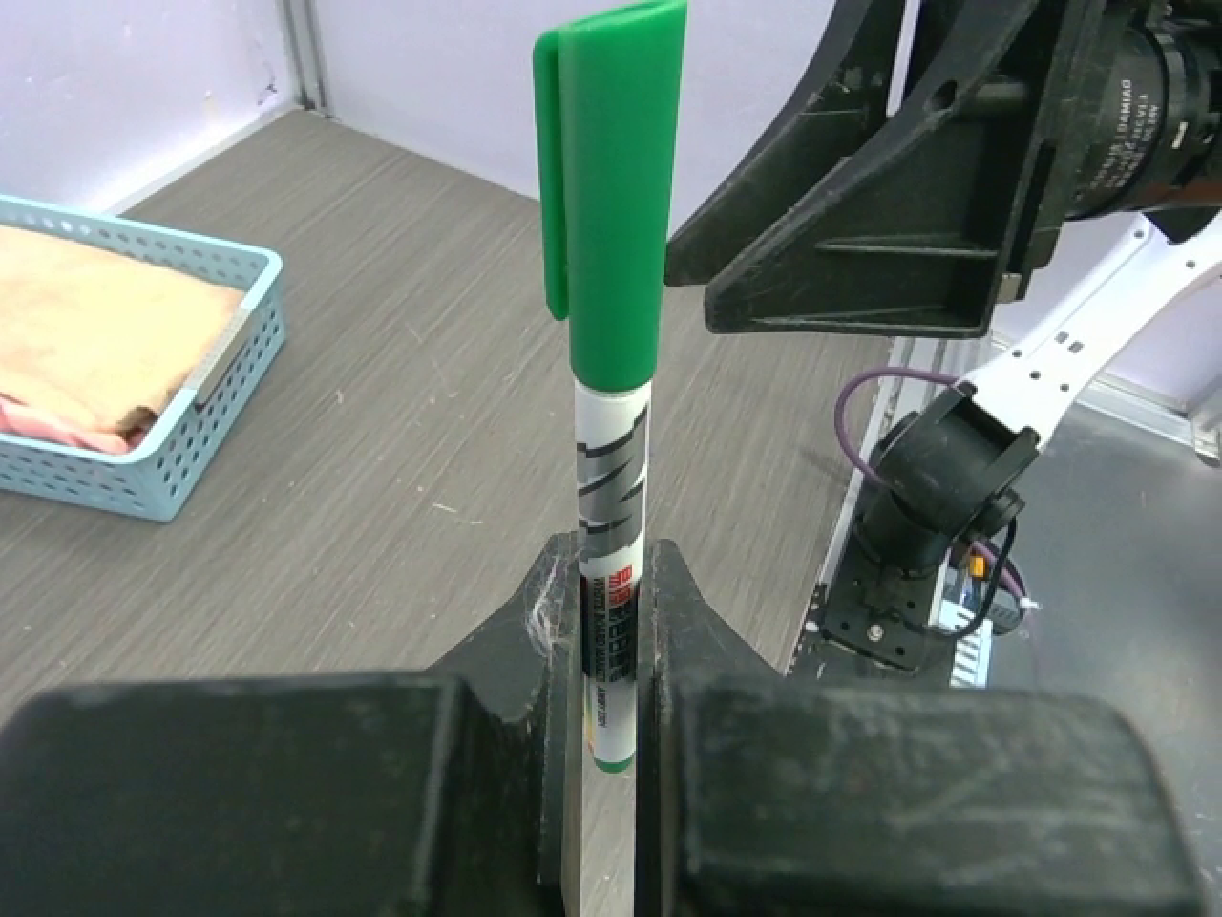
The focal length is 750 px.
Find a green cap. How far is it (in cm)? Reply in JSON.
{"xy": [608, 67], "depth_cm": 6.6}
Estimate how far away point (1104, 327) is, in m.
0.447
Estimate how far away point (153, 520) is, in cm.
50.2
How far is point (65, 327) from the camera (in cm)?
51.0
